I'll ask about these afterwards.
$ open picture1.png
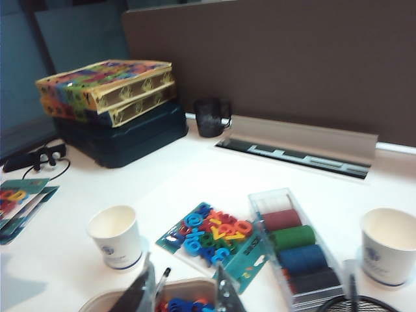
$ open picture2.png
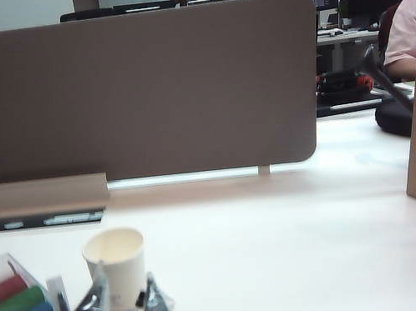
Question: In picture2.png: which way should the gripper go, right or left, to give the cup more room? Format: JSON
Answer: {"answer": "right"}

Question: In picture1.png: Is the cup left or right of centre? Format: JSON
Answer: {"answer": "right"}

